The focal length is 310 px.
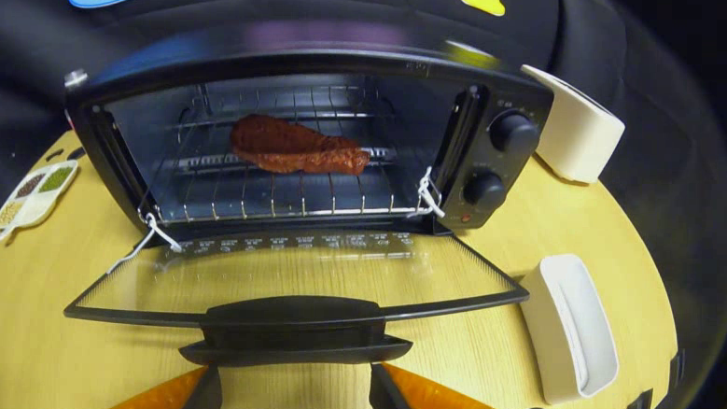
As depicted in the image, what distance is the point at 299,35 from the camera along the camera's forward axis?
0.567ft

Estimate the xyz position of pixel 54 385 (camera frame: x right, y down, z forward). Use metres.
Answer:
(-0.266, 0.177, 0.112)

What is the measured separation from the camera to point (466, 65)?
16.3 cm

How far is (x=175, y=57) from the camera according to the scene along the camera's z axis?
0.135m

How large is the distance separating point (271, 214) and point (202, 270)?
0.287 ft

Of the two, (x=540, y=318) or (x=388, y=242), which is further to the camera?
(x=388, y=242)

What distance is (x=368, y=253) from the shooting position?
0.913 ft

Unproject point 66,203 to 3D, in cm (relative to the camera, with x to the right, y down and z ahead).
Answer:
(-41.4, -2.5, 28.4)

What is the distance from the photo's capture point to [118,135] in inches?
6.19

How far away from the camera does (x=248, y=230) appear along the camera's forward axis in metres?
0.273

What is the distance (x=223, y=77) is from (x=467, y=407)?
0.209m

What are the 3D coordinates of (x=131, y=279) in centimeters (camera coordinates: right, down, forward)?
(-21.5, 7.5, 21.7)

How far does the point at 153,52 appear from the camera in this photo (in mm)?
155

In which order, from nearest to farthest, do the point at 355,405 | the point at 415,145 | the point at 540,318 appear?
the point at 355,405
the point at 540,318
the point at 415,145

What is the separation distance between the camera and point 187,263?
24.3 cm

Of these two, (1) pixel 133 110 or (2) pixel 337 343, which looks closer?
(2) pixel 337 343

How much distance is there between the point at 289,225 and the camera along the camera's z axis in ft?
0.924

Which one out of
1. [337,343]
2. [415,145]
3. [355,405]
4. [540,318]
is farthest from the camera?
[415,145]

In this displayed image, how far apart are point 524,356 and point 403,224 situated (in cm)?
18.6

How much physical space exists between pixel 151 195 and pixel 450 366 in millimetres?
296

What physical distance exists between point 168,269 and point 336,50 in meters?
0.250

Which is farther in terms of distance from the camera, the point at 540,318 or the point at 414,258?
the point at 414,258

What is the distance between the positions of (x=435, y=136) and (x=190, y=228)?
23.7cm
